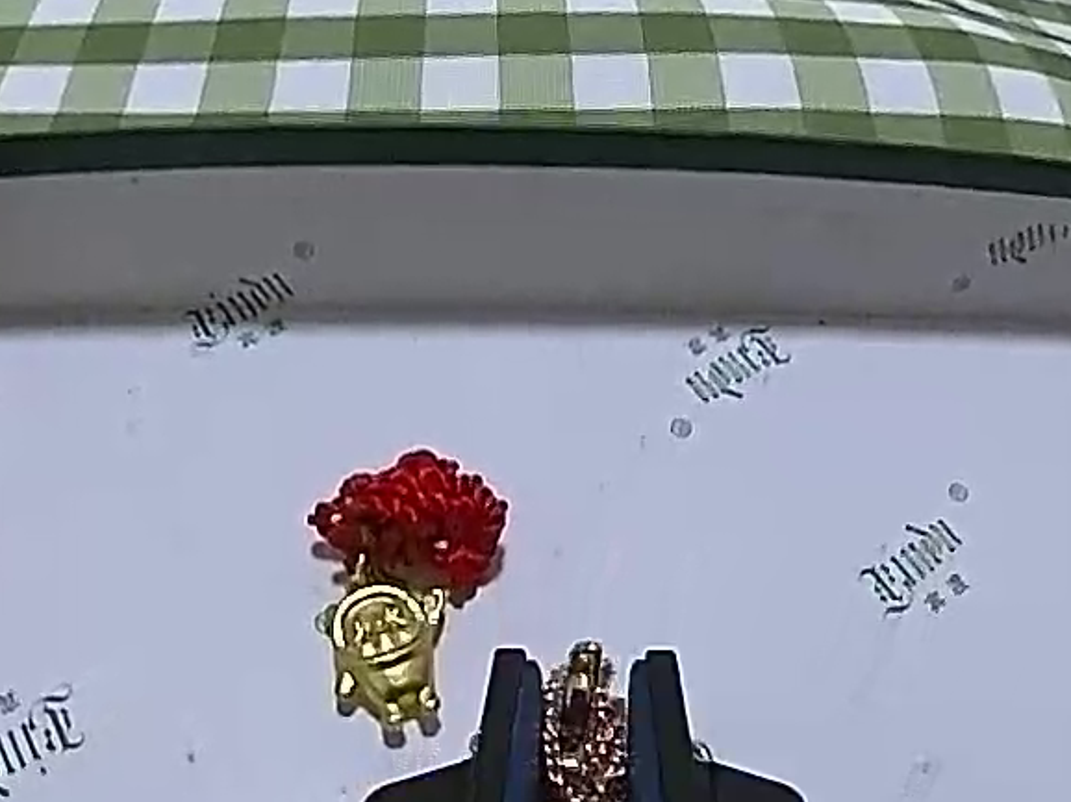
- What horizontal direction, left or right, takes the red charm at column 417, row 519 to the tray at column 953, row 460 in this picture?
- Right.
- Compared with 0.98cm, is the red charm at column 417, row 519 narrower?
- Nope.
